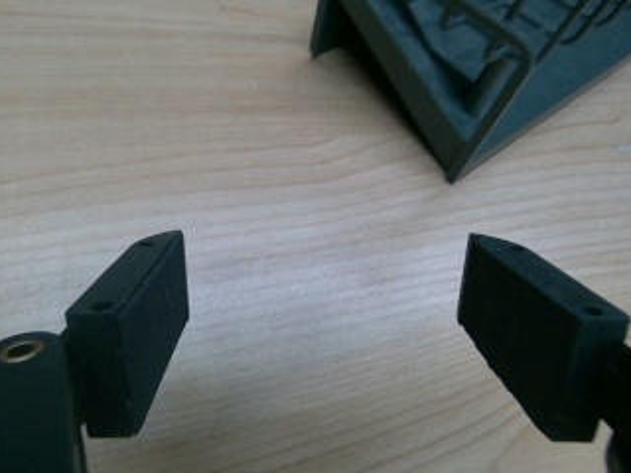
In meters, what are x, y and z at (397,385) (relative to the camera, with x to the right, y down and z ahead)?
(0.025, 0.047, 0.137)

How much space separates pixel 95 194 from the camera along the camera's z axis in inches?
5.80

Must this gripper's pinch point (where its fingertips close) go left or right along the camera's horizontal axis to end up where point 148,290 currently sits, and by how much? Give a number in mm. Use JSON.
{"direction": "left", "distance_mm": 31}

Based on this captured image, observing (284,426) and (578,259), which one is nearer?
(284,426)

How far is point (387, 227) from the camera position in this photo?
0.549ft

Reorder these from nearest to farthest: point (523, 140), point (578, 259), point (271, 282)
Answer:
point (271, 282) < point (578, 259) < point (523, 140)

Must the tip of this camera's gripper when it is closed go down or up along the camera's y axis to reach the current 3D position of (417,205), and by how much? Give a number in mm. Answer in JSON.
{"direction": "up", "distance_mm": 20}

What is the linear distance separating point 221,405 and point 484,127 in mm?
133

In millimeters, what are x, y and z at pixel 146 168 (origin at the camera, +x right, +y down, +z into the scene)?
(-64, -26, 157)

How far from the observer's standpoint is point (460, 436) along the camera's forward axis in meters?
0.13

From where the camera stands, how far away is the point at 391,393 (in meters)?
0.14

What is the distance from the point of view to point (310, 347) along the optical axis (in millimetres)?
137

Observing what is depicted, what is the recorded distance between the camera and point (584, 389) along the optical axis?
0.232 feet

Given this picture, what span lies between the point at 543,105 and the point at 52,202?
21.0 centimetres

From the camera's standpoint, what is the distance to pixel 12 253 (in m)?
0.13

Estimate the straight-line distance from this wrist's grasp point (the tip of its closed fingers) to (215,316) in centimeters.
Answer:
4.4

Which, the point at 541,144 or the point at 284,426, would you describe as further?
the point at 541,144

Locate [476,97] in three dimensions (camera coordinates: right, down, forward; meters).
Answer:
(0.063, -0.055, 0.173)

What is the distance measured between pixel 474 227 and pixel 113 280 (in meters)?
0.14

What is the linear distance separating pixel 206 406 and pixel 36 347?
0.07 m

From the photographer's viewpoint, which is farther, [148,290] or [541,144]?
[541,144]

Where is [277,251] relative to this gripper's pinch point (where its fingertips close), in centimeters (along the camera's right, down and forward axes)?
(-1.5, -0.2, 3.8)

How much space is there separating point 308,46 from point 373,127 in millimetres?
59

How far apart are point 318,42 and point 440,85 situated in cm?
6.6

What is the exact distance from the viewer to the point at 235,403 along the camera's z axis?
0.12 meters

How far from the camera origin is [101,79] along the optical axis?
0.17 m

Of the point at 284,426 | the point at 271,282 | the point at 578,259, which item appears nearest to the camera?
the point at 284,426
